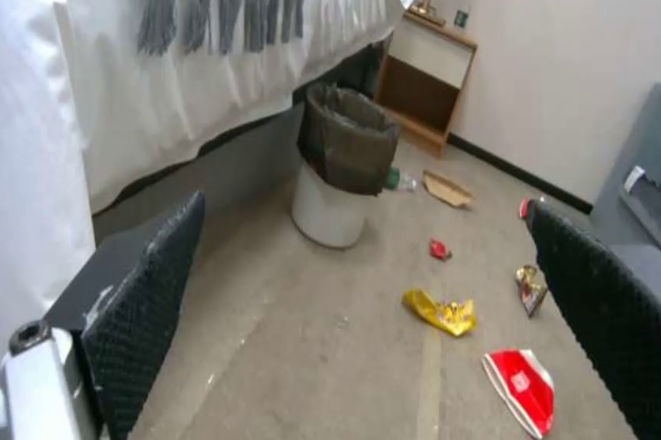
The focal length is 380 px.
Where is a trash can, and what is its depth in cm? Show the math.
Pixel: (348, 140)
Endpoints: (304, 161), (387, 175)
Apparent span = √((387 − 304)² + (175 − 161)²) = 84 px
Actual span ≈ 20.2 cm
Depth = focal length × actual span ÷ apparent span = 380 × 20.2 ÷ 84 = 91.4 cm
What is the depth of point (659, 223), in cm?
131.7
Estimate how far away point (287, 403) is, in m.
0.603
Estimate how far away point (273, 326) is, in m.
0.710
